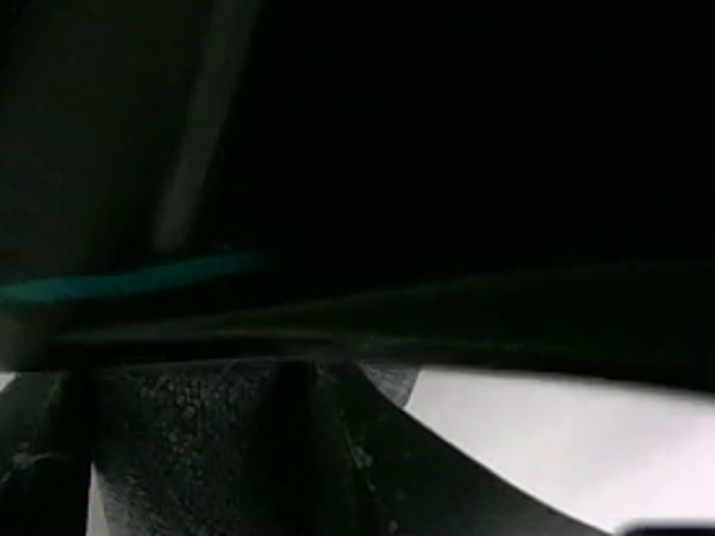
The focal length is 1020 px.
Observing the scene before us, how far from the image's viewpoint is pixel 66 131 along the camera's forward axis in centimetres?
7.8

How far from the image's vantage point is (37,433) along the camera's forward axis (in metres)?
0.10

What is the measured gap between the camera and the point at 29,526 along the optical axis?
3.18 inches

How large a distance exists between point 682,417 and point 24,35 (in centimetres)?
20.6

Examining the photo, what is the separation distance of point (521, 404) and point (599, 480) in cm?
3.4

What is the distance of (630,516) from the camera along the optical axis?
0.25m

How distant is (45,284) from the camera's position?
0.282 ft

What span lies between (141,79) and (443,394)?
0.456ft

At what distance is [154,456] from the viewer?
13.0 cm

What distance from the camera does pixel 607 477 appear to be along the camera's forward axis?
24.0 centimetres

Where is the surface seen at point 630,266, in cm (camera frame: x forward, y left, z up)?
(7.3, -1.8, 0.0)

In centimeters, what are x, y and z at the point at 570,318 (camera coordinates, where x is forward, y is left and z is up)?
(7.4, -1.4, -0.3)

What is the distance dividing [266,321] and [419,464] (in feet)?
0.07

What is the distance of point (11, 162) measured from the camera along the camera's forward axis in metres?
0.08

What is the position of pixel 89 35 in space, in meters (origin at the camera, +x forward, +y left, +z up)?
(0.074, 0.020, 0.018)

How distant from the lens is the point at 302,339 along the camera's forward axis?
0.268 ft

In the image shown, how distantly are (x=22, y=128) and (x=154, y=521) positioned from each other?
7.2 centimetres
